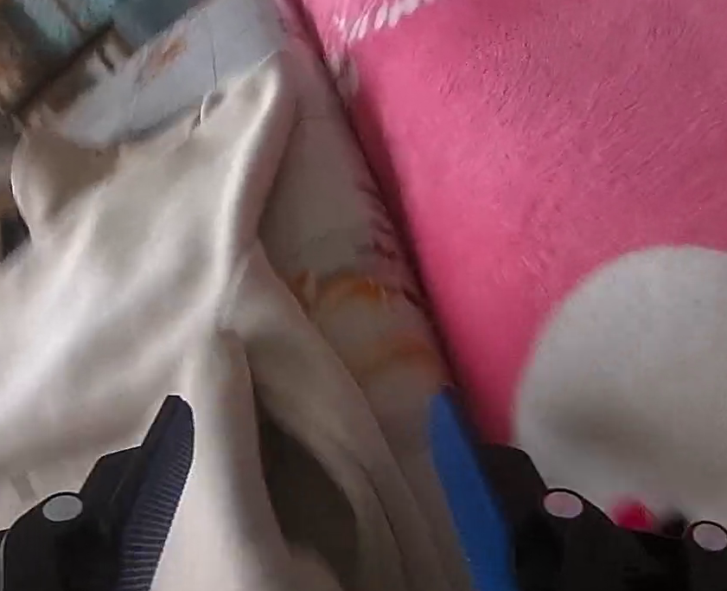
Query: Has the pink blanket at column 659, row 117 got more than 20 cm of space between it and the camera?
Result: no
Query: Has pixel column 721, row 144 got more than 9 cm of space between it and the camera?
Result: yes
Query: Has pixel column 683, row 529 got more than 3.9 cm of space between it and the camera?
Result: yes
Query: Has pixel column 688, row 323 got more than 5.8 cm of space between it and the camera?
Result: yes
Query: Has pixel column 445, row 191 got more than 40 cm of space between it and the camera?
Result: no
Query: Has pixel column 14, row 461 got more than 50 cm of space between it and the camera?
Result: no
